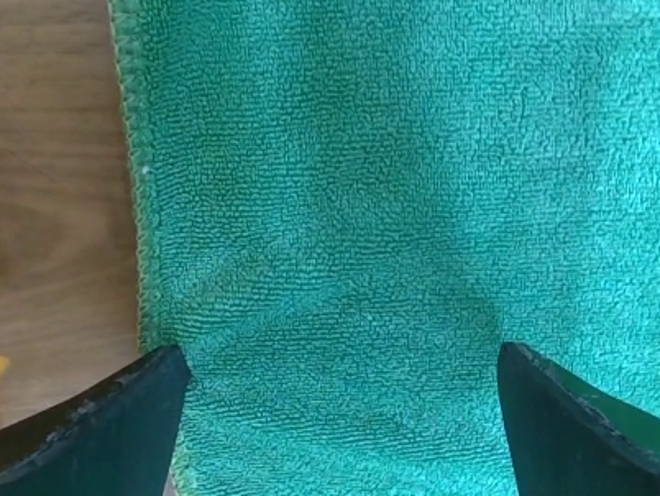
* **camera depth of the point at (265, 327):** 15.1 centimetres
* **true distance the point at (265, 268) to the cloth at (358, 181):** 2.9 centimetres
* **estimated depth of the point at (265, 268):** 14.6 centimetres
* **sensor-to-point at (91, 224) distance:** 14.2 centimetres
* **measured depth of the cloth at (358, 181):** 14.2 centimetres
* **the point at (279, 96) depth estimate:** 13.4 centimetres
* **the point at (514, 319) depth from viewpoint:** 15.5 centimetres
* **the point at (363, 286) distance from lens:** 15.0 centimetres
